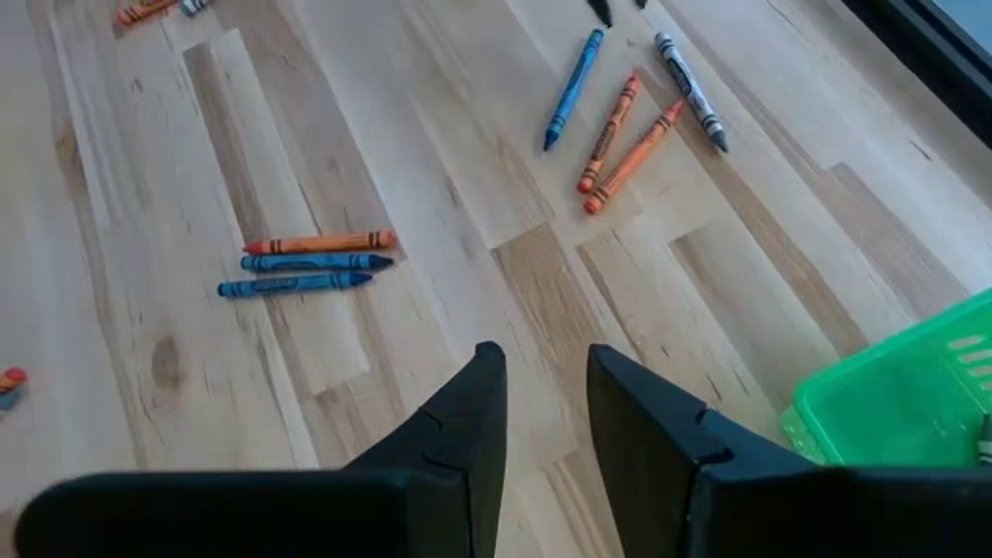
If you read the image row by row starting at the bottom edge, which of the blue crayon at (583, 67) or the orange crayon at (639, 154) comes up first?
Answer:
The orange crayon.
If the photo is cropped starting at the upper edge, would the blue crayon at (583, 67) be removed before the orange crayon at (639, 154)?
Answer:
Yes.
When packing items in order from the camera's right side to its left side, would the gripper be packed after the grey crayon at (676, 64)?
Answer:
Yes.
